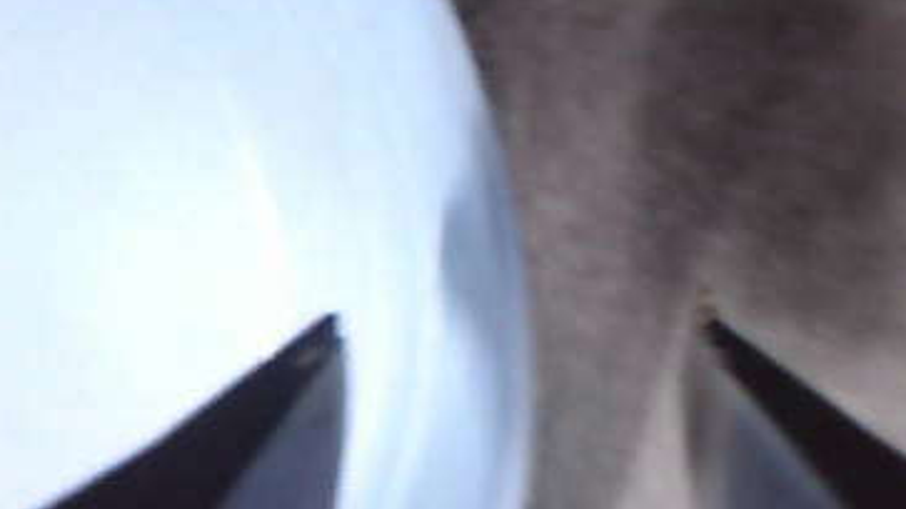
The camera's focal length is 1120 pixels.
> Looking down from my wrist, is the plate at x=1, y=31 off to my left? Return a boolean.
True
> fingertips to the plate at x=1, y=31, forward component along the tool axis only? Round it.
Approx. 5 cm.
